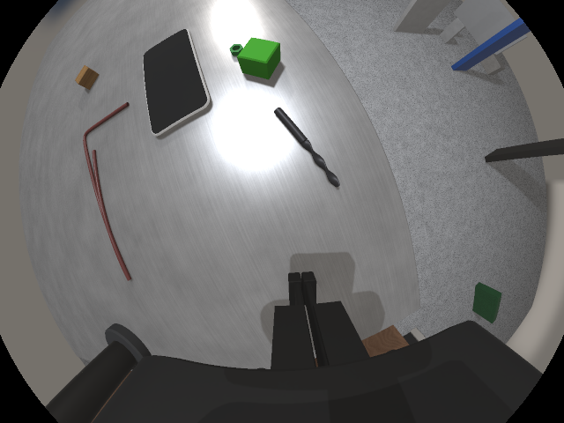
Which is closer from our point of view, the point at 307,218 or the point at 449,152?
the point at 307,218

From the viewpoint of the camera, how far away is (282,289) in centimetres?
16.5

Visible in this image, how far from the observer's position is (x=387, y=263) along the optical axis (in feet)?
0.53

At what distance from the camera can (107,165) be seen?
158 mm

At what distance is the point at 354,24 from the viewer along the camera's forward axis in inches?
33.82

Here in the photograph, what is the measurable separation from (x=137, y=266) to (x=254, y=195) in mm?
160

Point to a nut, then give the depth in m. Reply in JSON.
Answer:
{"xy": [234, 48], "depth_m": 0.144}

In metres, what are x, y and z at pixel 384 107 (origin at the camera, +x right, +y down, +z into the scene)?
(0.619, -0.624, 0.922)

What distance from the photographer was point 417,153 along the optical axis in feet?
3.09

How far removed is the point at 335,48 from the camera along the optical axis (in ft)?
2.92

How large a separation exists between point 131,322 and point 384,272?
0.32 meters

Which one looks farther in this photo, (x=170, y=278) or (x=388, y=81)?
(x=388, y=81)

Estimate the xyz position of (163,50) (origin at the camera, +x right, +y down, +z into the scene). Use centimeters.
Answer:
(-14.0, -19.0, 13.7)

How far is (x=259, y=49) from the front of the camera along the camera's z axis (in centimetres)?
12.0

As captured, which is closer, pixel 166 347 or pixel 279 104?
pixel 279 104

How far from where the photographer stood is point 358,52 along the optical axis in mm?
888

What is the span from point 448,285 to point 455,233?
42.7 cm

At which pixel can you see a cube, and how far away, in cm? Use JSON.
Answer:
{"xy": [259, 57], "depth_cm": 12.1}

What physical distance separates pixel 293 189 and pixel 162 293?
177 mm

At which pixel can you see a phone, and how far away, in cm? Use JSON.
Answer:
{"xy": [174, 83], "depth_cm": 14.2}
